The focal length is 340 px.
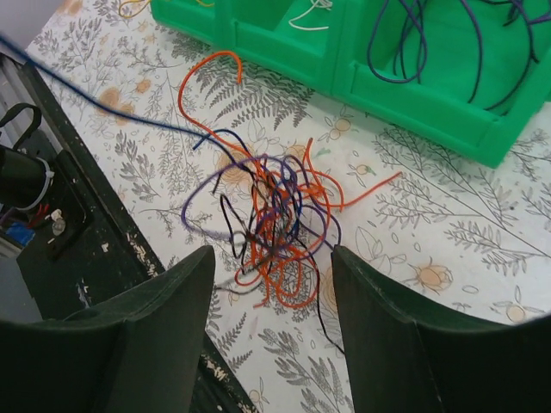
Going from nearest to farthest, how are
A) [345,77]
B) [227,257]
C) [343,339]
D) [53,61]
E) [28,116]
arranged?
[343,339]
[345,77]
[227,257]
[28,116]
[53,61]

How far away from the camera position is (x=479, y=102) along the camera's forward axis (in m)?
0.231

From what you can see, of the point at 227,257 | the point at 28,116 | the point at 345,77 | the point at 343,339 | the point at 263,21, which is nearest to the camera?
the point at 343,339

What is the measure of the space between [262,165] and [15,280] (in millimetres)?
332

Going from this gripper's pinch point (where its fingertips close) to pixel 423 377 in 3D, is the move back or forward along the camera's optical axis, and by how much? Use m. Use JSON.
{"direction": "back", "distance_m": 0.091}

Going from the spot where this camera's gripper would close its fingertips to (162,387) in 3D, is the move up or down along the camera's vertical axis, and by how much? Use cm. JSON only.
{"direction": "down", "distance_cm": 2.4}

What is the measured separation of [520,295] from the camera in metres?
0.196

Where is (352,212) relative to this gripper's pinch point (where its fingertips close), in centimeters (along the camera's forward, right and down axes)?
(10.1, 5.8, -1.8)

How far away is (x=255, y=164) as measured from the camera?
294 millimetres

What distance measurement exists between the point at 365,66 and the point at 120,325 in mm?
219

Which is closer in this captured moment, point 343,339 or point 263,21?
point 343,339

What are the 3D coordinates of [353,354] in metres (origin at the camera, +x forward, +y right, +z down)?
(0.110, 0.025, 0.047)

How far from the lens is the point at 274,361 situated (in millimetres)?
244

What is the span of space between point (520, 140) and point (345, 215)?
0.123m

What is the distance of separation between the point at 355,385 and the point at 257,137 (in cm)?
23.4

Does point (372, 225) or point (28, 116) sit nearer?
point (372, 225)

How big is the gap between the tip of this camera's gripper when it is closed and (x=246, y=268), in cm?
12.8

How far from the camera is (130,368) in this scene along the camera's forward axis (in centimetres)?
6.5

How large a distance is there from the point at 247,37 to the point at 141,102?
163 millimetres

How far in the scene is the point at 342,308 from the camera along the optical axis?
12.9 cm

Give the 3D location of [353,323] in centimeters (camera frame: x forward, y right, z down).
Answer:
(10.9, 2.5, 3.7)

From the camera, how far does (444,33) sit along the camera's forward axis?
0.254 meters

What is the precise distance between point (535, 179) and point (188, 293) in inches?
8.70

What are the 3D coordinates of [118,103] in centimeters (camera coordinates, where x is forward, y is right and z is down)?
(39.8, -18.6, -12.6)

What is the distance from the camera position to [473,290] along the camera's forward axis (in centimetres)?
20.6

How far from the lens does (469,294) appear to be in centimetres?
20.7

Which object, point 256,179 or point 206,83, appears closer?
point 256,179
